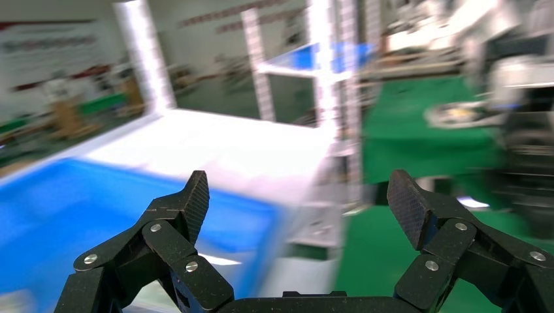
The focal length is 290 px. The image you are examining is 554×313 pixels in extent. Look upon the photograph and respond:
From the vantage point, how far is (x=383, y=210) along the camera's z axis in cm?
75.6
